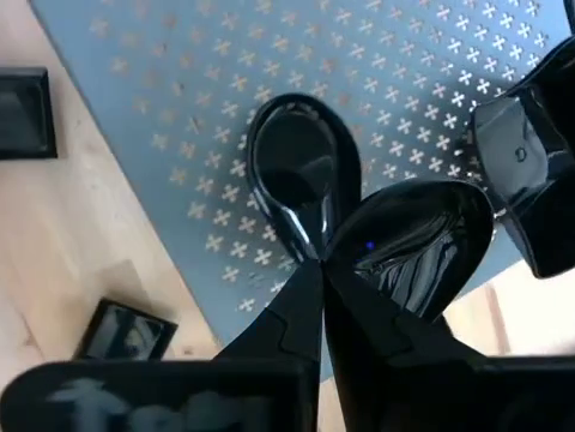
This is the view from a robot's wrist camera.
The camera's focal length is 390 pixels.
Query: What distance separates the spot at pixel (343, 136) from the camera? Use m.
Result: approx. 0.161 m
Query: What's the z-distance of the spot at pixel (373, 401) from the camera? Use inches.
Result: approx. 2.6 in
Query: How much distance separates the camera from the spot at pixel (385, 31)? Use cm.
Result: approx. 17.6 cm
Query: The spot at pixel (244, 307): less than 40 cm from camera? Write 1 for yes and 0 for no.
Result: 1
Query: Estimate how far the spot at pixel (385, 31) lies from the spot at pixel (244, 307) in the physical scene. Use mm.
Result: approx. 141 mm
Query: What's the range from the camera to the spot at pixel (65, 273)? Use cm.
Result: approx. 29.9 cm
